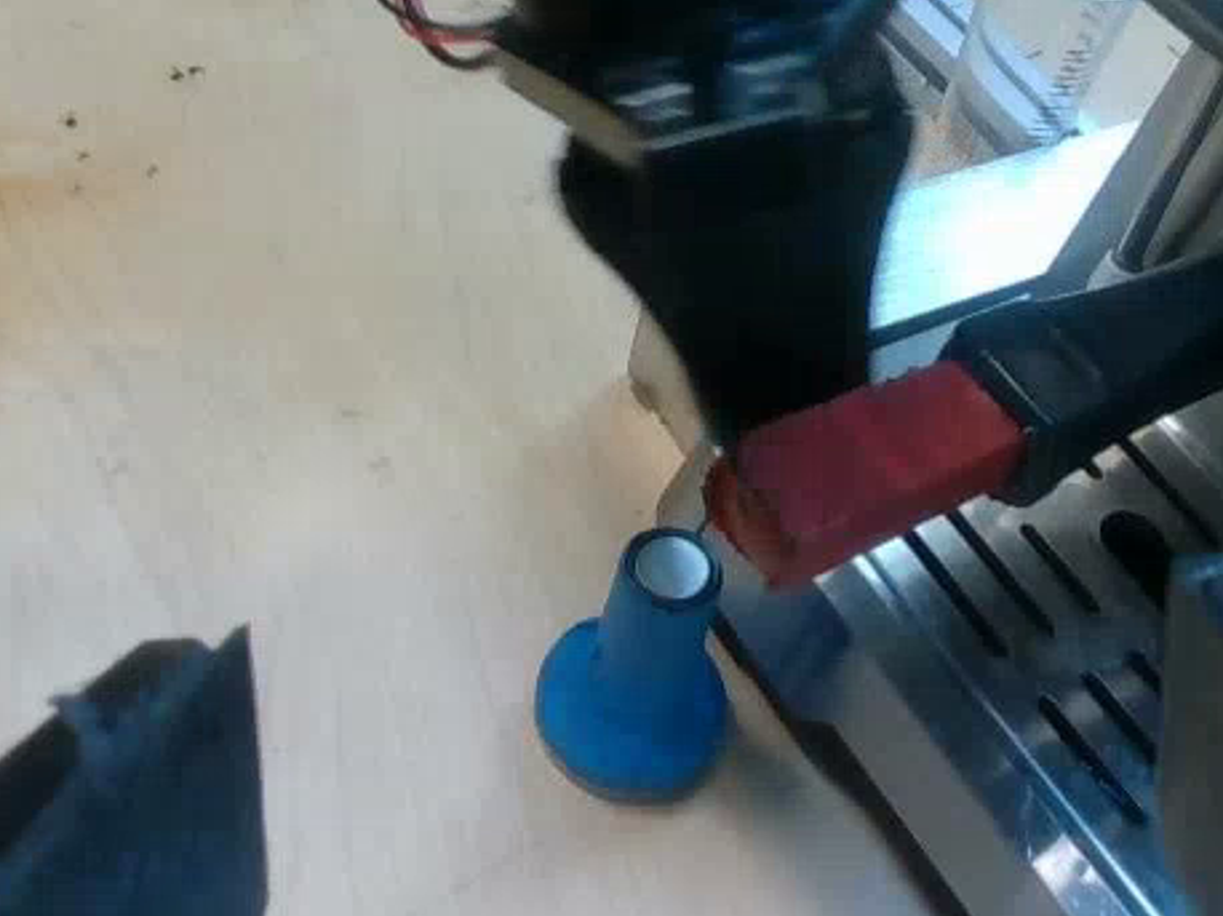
the wooden table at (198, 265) vs the handle, which is further away
the wooden table

how wide is the blue tamper, more than 2 centimetres? True or false?
true

I'd like to know the distance between the drip tray at (1053, 612) and the blue tamper at (639, 679). Measure in centimetres. No need to be exact. Say it as you would aloud.
eleven centimetres

